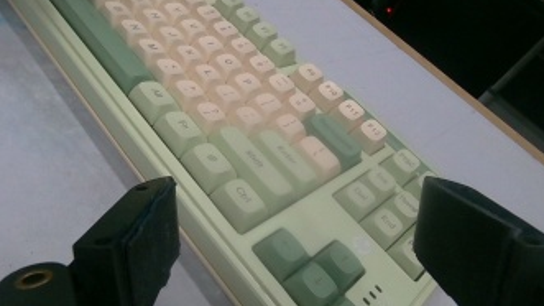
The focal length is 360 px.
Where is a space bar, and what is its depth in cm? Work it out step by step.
Location: (120, 61)
Edge pixels: (86, 45), (109, 27)
Size in pixels = sqrt((109 - 86)^2 + (45 - 27)^2) = 29 px
Actual size: about 1.6 cm
Depth = focal length * actual size / size in pixels = 360 * 1.6 / 29 = 19.9 cm
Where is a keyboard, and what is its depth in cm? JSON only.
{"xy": [224, 115], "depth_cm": 18.5}
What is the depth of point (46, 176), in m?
0.159
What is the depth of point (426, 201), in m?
0.096
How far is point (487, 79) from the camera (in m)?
1.481
